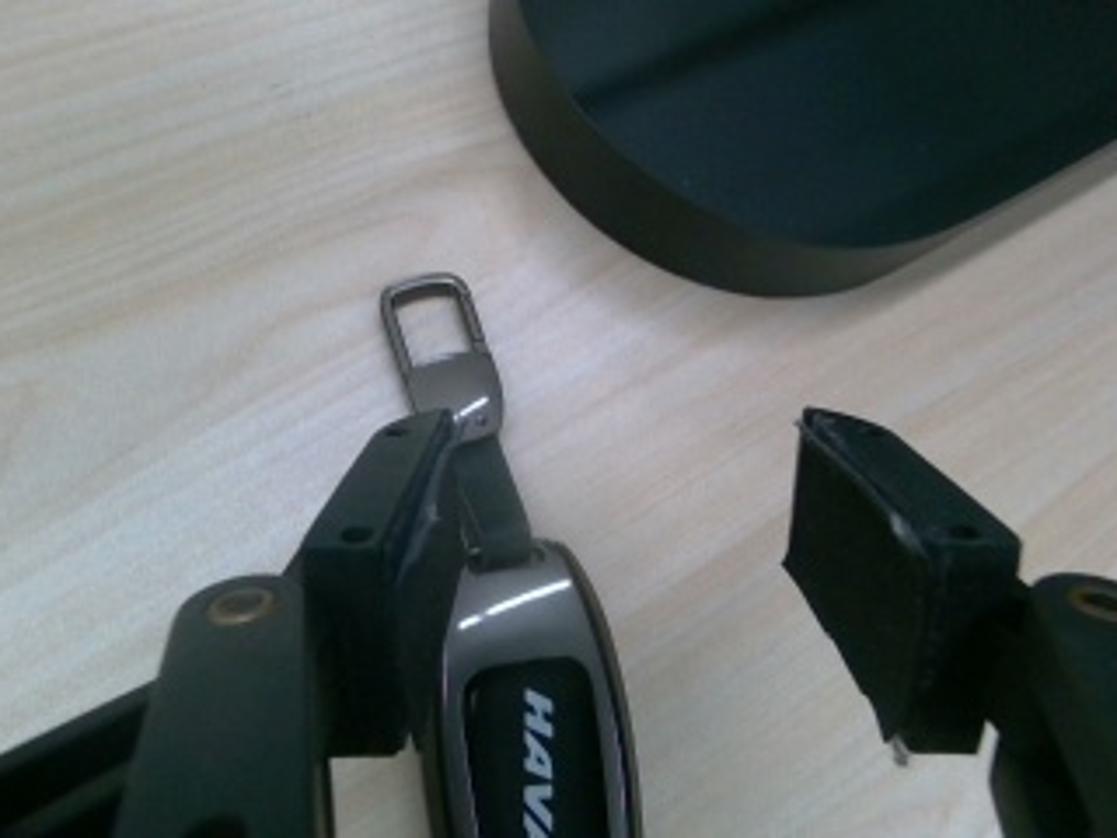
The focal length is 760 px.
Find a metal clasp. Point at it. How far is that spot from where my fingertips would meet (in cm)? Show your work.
Where the fingertips would meet: at (620, 469), depth ≈ 11.4 cm
Metal clasp: at (455, 382), depth ≈ 16.7 cm
Forward = object depth - fingertip depth = 16.7 - 11.4 = 5.3 cm
Right of the fingertips ≈ -3.2 cm
Down from the fingertips ≈ -1.6 cm
Total distance = sqrt(forward^2 + right^2 + down^2) = sqrt(5.3^2 + (-3.2)^2 + (-1.6)^2) = 6.4 cm
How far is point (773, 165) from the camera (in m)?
0.21
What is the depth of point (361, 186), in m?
0.18
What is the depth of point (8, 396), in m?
0.15
